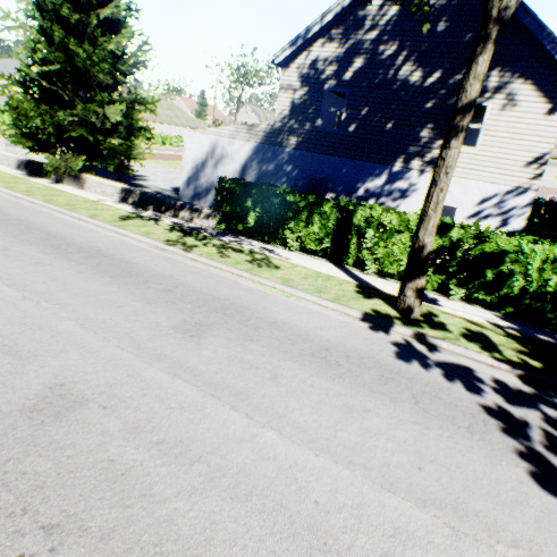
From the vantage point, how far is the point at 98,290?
8084 mm

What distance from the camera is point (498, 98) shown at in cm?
1158

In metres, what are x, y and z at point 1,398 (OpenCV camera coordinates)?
(-3.63, 1.56, 4.91)

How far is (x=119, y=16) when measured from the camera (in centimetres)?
1571

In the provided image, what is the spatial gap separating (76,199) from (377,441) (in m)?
15.1

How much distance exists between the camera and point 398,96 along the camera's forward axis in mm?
12922

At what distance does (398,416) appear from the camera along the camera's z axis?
5824mm

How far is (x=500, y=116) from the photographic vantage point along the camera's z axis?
11.7 m

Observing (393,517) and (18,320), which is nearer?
(393,517)

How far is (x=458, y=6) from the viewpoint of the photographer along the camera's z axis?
11371 millimetres

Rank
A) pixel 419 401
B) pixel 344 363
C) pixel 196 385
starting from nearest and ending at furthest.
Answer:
pixel 196 385 < pixel 419 401 < pixel 344 363

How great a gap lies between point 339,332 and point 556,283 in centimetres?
630

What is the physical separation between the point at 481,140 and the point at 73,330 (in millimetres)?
13280

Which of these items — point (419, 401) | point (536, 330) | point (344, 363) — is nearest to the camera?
point (419, 401)

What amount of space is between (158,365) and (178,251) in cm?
565

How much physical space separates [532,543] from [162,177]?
25.9 m

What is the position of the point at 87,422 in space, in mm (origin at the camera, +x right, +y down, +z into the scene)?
(-2423, 1813, 4780)

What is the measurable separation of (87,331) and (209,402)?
2.79 m

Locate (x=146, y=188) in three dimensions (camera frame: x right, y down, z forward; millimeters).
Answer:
(-7479, -5140, 20310)

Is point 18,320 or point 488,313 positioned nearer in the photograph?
point 18,320

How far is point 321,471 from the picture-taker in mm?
4669

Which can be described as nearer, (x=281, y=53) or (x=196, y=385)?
(x=196, y=385)

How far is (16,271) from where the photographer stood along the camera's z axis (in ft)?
27.3
